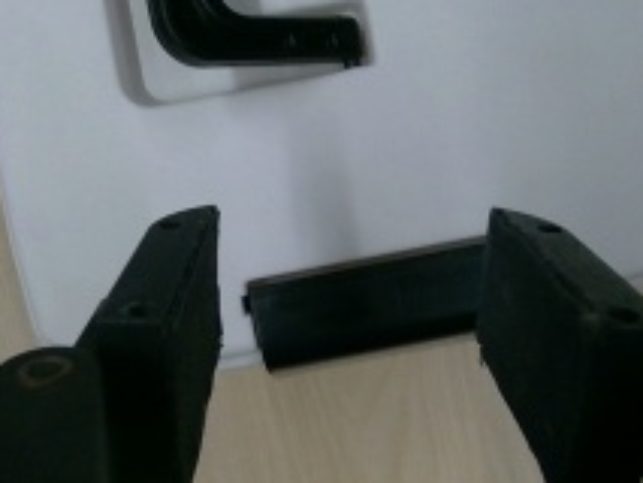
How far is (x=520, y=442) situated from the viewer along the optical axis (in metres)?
0.32

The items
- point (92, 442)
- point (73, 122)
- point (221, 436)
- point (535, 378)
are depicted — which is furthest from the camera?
point (221, 436)

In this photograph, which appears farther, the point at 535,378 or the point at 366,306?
the point at 366,306

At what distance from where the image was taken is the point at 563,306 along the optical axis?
0.08 meters

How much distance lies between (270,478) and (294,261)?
189 millimetres

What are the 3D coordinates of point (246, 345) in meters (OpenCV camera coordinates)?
(-0.018, 0.025, 0.157)

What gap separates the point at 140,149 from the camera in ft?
0.49

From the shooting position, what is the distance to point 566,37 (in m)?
0.15

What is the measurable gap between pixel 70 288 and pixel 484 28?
0.12 meters

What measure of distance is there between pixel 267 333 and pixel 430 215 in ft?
0.15

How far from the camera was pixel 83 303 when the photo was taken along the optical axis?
0.504ft

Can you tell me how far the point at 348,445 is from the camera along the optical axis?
0.31m

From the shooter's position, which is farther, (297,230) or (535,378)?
(297,230)

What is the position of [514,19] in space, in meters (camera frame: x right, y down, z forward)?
(0.045, -0.052, 0.154)

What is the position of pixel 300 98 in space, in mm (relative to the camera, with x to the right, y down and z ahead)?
(-5, -34, 152)

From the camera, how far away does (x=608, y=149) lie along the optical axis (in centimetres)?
15.8

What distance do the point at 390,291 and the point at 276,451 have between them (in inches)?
7.09

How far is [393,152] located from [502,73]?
31 millimetres

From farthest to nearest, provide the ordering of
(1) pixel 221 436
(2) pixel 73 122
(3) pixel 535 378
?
(1) pixel 221 436, (2) pixel 73 122, (3) pixel 535 378

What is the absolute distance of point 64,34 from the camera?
0.484ft

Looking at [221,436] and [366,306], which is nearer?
[366,306]

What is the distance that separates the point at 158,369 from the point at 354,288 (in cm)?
8.6

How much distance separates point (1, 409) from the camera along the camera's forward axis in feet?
0.20
